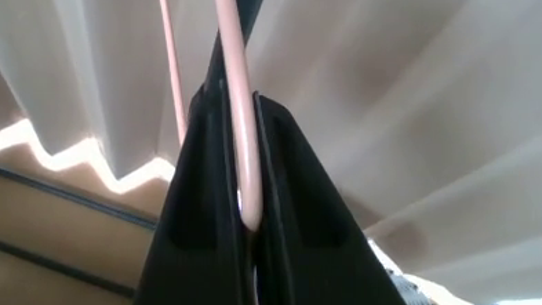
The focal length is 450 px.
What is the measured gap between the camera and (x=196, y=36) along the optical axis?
23.45 inches

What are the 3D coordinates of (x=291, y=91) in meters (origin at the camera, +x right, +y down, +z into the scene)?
(0.030, -0.090, 0.672)

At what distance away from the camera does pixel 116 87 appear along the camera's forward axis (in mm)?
753

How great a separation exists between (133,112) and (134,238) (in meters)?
0.336

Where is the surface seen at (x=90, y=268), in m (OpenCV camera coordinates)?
(-0.403, 0.260, 0.979)

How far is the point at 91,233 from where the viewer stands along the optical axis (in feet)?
3.293

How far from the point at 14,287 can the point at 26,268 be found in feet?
0.150

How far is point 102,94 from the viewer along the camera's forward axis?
0.783 m

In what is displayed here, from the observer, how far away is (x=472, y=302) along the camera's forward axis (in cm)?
117.5

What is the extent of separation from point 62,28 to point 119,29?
0.307ft

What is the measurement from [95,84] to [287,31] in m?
0.377

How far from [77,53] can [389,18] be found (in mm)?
465

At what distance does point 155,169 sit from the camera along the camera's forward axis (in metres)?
1.082

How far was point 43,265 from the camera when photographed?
0.952 metres

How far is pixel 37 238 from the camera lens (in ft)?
3.177

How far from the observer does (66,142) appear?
101.3 cm

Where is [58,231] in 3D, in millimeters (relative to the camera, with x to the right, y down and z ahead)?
(-483, 180, 985)
